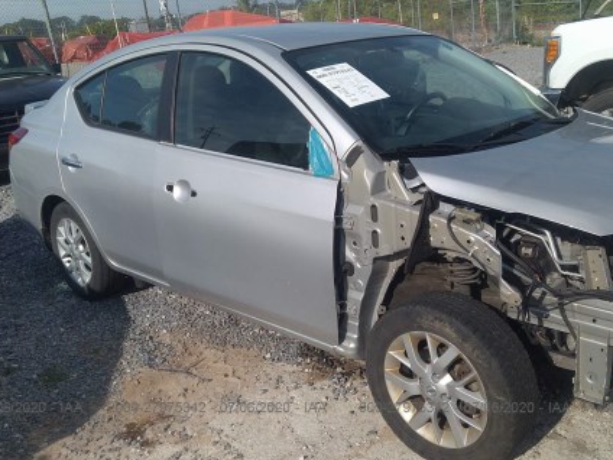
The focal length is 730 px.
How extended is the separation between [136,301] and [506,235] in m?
2.87

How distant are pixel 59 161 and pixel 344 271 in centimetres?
236

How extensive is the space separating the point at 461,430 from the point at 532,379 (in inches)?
14.2

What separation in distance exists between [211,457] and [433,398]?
41.3 inches

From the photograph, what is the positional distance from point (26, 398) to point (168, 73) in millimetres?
1901

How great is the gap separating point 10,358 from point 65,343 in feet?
1.03

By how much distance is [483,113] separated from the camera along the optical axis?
3.65 m

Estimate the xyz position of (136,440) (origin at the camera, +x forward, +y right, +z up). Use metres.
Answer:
(3.50, -0.80, -1.00)

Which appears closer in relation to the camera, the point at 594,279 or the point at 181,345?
the point at 594,279

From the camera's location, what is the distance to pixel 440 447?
2.95 meters

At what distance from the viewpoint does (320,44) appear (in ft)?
12.2

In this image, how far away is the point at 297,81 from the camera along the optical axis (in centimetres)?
338

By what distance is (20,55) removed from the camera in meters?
9.89

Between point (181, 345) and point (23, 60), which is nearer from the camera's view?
point (181, 345)

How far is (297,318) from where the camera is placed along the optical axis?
11.3 feet

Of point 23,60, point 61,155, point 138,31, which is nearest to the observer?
point 61,155

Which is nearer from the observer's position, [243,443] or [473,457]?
[473,457]

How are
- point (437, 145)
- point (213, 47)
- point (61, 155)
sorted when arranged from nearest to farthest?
point (437, 145), point (213, 47), point (61, 155)

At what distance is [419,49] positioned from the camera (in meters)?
4.02

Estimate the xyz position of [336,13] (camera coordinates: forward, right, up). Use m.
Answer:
(26.70, 1.10, 7.93)

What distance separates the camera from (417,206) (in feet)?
9.64

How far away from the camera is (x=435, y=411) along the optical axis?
2964 mm

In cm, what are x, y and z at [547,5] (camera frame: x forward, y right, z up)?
(2278, 767, 716)
